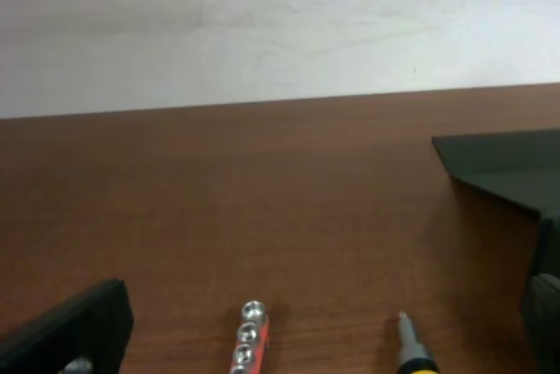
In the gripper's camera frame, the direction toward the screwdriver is down.
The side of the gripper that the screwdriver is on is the right.
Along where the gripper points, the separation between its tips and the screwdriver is 94 mm.
